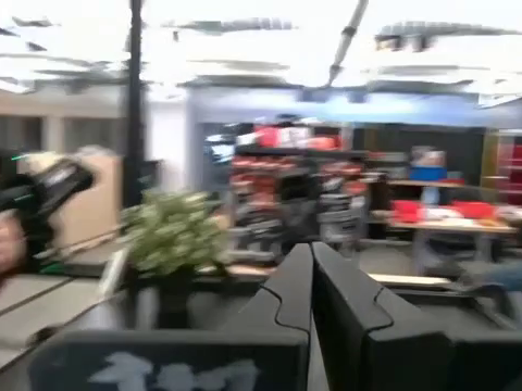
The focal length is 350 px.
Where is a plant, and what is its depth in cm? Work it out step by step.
Position in the image: (177, 237)
Endpoints: (128, 235), (220, 229)
Size in the image = sqrt((220 - 128)**2 + (235 - 229)**2) = 92 px
Physical size ~ 15.0 cm
Depth = focal length * physical size / size in the image = 350 * 15.0 / 92 = 57.1 cm
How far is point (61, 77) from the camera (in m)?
4.354
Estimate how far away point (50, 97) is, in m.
4.358
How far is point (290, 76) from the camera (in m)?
4.402
